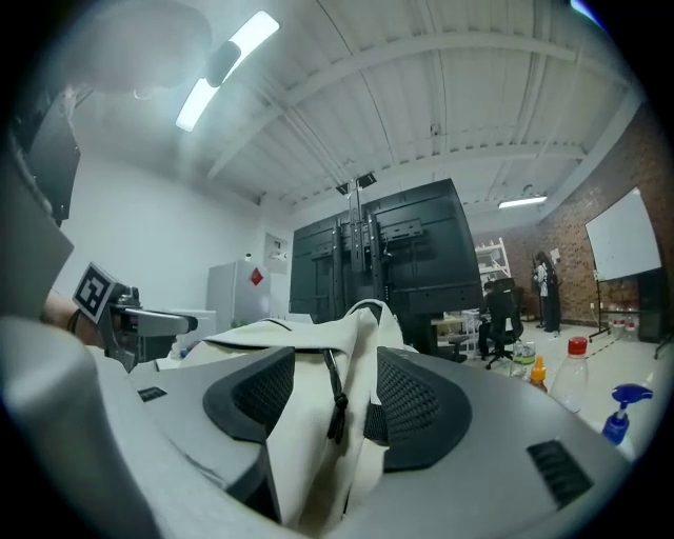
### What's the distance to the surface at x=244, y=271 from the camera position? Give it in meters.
1.537 m

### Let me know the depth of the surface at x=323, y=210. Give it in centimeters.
315.2 cm

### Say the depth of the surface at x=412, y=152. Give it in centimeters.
177.2 cm

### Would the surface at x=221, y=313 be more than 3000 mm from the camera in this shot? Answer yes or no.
No

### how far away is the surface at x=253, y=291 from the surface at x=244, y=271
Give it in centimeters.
23.8 cm

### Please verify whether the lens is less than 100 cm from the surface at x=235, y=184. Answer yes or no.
No

